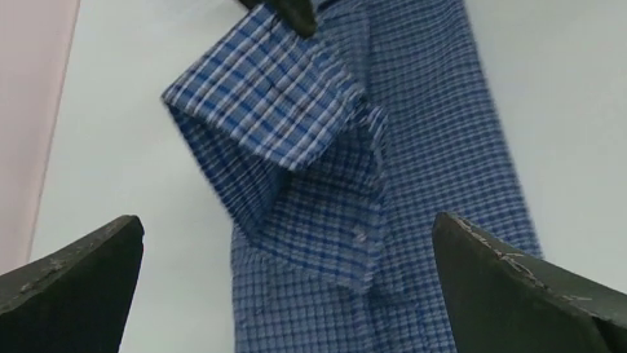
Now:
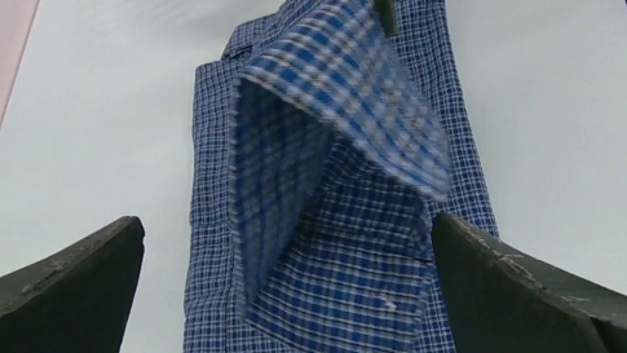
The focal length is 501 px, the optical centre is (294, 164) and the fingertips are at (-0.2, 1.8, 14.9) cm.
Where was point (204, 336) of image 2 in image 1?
[250, 290]
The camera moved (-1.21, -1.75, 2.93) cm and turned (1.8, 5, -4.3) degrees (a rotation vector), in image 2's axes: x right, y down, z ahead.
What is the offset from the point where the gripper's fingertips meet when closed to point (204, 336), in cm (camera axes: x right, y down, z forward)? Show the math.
In image 1: (250, 290)
Lens distortion: small
Without the rotation = (250, 290) rotated by (-1.8, -5, 4.3) degrees = (195, 303)
Disparity in y = 303 − 336 = -33 px
Pixels from centre = 303 − 164 = 139 px
Depth = (focal length × move down − pixels from centre × move ahead) ÷ disparity = (501 × (-1.75) − 139 × 2.93) ÷ (-33) = (-876.75 − 407.27) ÷ (-33) = -1284.02 ÷ (-33) = 38.9 cm
Right of the camera = (x − centre x) × depth ÷ focal length = (204 − 294) × 38.9 ÷ 501 = -7.0 cm
Down from the camera = (y − centre y) × depth ÷ focal length = (336 − 164) × 38.9 ÷ 501 = 13.4 cm
From the fingertips = (right, down, depth) − fingertips = (-7.0, 13.4, 38.9) − (-0.2, 1.8, 14.9) = (-6.8, 11.6, 24.0) cm
Between the fingers? no
